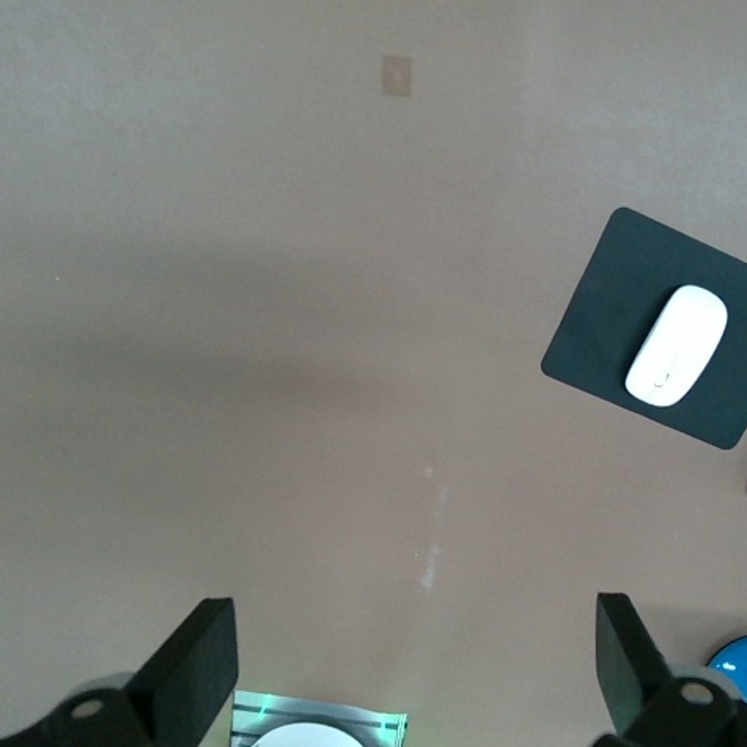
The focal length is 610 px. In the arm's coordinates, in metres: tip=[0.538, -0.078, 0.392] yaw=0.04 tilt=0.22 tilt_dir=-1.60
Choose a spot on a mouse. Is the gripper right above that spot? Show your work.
Mouse: at (675, 343)
Going straight down, the gripper lands at: (451, 311)
Error right in the image ≈ 0.194 m
Error up in the image ≈ -0.028 m
Image right, in the arm's axes = (cos(yaw), sin(yaw)) = (cos(0.04), sin(0.04)) = (0.999, 0.040)
Image up, in the arm's axes = (-sin(yaw), cos(yaw)) = (-0.040, 0.999)
Move = error right * image right + error up * image up = 0.194 * (0.999, 0.040) + (-0.028) * (-0.040, 0.999) = (0.195, -0.020) m
Target = tip + move = (0.538, -0.078) + (0.195, -0.020) = (0.733, -0.098) m
Distance to move = sqrt(0.195^2 + (-0.020)^2) = 0.196 m
Lined up (within 0.02 m)? 0.196 >= 0.02, so no
